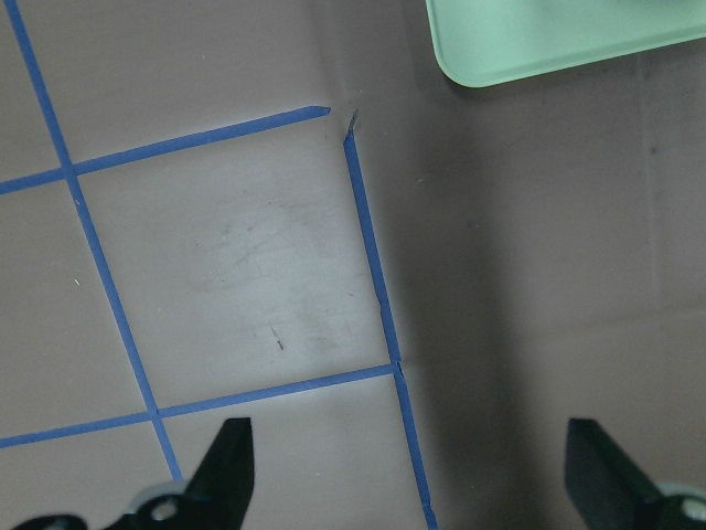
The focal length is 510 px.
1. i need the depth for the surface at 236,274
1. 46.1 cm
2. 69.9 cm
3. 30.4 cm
1. 46.1 cm
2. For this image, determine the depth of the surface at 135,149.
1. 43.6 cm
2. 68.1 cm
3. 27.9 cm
1. 43.6 cm
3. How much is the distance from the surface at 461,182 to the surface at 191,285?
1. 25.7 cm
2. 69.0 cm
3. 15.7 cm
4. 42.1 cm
1. 25.7 cm
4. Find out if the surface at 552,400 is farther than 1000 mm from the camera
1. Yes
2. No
2. No
